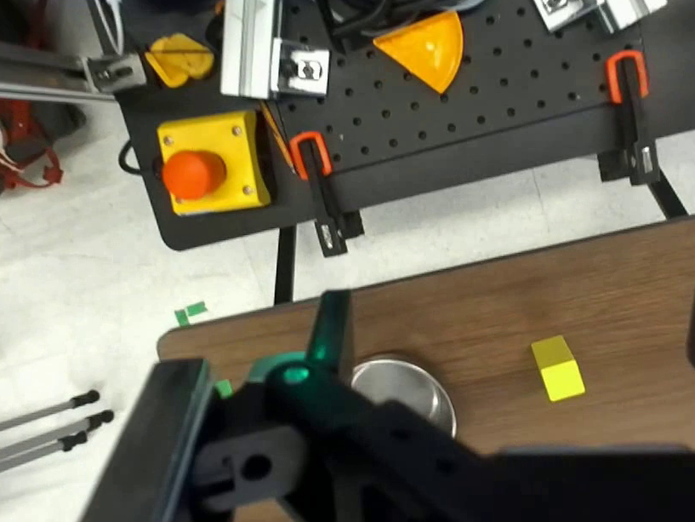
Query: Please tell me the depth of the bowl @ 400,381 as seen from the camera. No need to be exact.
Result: 0.59 m
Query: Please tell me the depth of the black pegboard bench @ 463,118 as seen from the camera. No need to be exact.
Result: 0.51 m
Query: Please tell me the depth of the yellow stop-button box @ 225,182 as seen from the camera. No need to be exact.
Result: 0.51 m
